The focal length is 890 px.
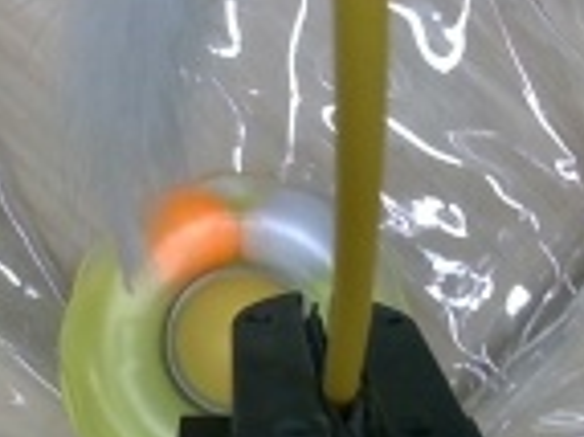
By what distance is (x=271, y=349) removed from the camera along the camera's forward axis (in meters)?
0.10

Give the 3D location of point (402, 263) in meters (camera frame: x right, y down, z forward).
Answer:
(0.034, 0.015, 0.281)

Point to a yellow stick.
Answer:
[357,87]

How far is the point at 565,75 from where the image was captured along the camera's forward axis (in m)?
0.30

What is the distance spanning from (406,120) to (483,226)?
0.04 meters

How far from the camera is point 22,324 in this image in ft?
0.85

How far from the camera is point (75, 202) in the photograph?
0.867 feet

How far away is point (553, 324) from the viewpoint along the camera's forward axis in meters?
0.28

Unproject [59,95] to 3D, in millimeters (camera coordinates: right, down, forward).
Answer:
(-69, -36, 266)

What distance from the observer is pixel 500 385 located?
277mm

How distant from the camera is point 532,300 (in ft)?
0.93

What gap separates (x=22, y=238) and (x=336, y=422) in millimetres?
192

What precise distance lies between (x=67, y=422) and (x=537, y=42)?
0.19 metres

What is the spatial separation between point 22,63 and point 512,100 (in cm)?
15.3

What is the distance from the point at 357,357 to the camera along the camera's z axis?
0.293 feet
